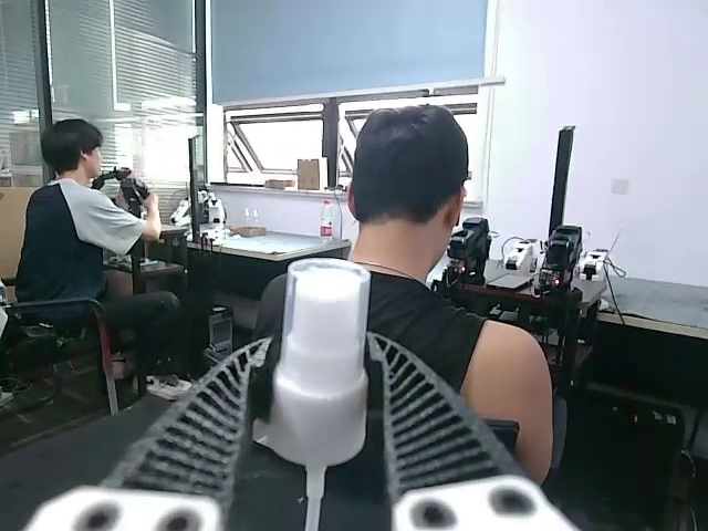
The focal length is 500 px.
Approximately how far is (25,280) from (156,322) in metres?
0.464

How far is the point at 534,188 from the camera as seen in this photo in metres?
1.934

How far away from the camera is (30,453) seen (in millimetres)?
631

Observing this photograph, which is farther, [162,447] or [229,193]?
[229,193]

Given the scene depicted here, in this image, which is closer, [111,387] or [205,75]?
[111,387]

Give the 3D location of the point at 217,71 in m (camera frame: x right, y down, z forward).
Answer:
(-0.709, -1.021, 2.740)

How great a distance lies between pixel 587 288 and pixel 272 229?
1.667 metres

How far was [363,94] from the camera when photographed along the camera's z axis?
228.1 centimetres

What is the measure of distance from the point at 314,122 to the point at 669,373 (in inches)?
70.47

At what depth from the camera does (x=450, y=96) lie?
6.800 feet

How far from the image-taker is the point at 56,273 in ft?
5.844

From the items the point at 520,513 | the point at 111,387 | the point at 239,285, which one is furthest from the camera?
the point at 239,285

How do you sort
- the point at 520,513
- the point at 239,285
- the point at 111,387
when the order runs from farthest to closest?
the point at 239,285, the point at 111,387, the point at 520,513

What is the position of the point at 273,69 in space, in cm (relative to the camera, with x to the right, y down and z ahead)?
(-37.3, -95.5, 253.3)

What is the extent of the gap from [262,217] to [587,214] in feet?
5.093

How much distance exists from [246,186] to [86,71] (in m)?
0.961

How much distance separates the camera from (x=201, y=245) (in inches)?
84.84

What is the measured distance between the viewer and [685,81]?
5.388 feet

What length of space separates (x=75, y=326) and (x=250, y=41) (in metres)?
1.633

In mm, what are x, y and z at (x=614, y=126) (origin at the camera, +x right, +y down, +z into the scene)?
(933, -464, 1767)

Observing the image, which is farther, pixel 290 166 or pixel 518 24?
pixel 290 166

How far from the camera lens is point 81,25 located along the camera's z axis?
2.487 meters

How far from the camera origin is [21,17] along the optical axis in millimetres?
2300
